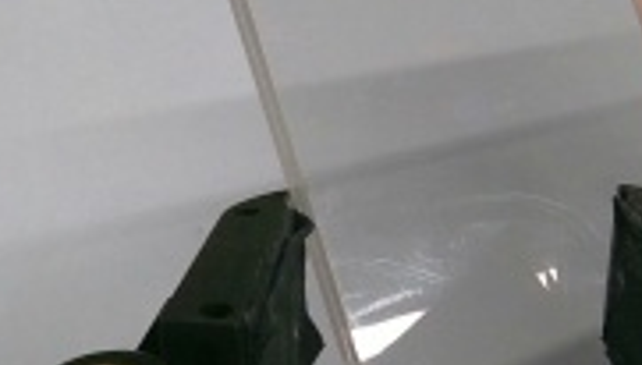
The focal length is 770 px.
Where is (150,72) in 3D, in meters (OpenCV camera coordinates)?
(-0.054, -0.035, 0.262)

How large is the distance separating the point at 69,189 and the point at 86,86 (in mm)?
39

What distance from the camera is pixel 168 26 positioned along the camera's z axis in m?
0.275

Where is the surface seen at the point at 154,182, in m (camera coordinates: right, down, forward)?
(-0.049, 0.001, 0.238)

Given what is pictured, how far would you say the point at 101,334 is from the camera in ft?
0.680

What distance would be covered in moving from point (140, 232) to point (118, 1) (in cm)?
9.1

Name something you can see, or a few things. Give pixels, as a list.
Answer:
- clear acrylic sheet [459,182]

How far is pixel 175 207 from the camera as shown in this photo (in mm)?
235

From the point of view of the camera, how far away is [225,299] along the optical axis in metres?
0.086

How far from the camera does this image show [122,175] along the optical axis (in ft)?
0.778

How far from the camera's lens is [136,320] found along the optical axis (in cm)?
21.2

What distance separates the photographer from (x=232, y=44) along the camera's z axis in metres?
0.278

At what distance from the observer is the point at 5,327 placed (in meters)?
0.203
